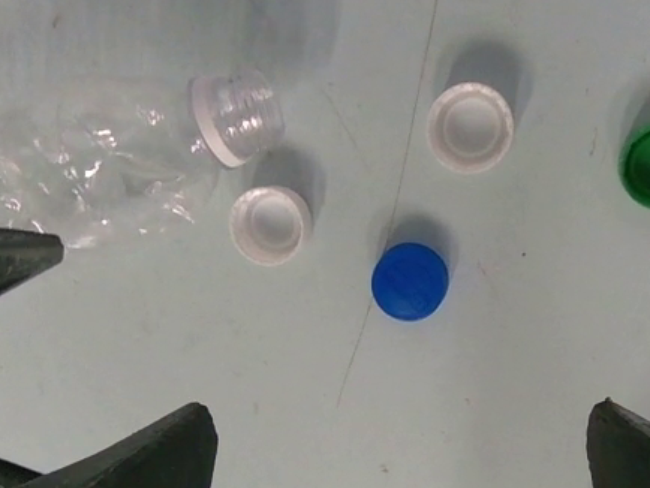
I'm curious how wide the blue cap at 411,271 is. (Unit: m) 0.029
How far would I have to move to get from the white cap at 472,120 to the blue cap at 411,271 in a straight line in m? 0.060
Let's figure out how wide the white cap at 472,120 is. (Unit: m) 0.031
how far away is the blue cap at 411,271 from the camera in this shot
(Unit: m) 0.252
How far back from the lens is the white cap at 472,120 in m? 0.235
